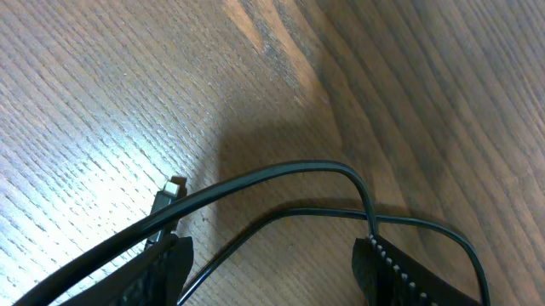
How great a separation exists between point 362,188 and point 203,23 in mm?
110

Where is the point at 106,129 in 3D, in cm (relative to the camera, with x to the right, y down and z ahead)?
(-7.5, -1.1, 12.1)

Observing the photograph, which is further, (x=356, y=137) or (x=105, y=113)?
(x=356, y=137)

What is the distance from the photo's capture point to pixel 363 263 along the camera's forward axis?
0.096 metres

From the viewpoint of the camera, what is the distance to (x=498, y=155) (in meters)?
0.156

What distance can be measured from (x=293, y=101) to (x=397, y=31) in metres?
0.065

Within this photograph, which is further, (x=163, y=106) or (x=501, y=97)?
(x=501, y=97)

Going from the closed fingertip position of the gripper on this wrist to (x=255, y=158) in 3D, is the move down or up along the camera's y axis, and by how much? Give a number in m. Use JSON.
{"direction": "up", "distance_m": 0.031}

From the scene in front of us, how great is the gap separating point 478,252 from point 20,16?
0.838 feet

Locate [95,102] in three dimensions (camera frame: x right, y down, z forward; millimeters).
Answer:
(-78, -22, 120)

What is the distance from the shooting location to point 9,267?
121mm

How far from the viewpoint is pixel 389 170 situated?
146 millimetres

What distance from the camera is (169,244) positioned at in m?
0.086

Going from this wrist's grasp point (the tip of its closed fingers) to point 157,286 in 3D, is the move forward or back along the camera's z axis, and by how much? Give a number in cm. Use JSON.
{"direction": "back", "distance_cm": 1.8}

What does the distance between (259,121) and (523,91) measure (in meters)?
0.151

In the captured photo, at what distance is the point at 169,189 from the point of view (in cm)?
12.7

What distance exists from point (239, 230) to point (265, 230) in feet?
0.042

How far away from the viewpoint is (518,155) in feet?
0.520

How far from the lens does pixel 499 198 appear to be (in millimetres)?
160

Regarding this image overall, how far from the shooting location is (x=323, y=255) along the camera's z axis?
5.71 inches

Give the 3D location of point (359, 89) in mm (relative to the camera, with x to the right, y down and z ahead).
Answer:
(43, -32, 139)

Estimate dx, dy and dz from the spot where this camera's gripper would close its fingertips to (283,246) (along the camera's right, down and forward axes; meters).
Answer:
(0.005, 0.014, 0.046)

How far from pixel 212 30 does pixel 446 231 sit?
6.43 inches

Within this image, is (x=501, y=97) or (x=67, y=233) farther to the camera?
(x=501, y=97)

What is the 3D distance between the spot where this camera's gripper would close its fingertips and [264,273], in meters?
0.053
